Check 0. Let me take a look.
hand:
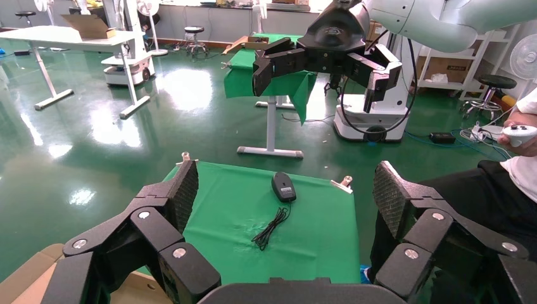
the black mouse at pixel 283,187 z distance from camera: 83.4 centimetres.
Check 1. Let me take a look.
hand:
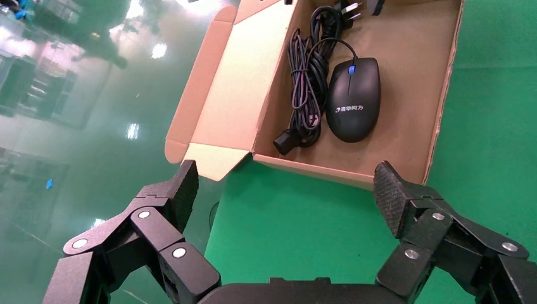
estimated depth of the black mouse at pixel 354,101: 29.6 centimetres.
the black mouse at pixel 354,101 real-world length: 9.3 centimetres.
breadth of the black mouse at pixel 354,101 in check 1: 5.8 centimetres.
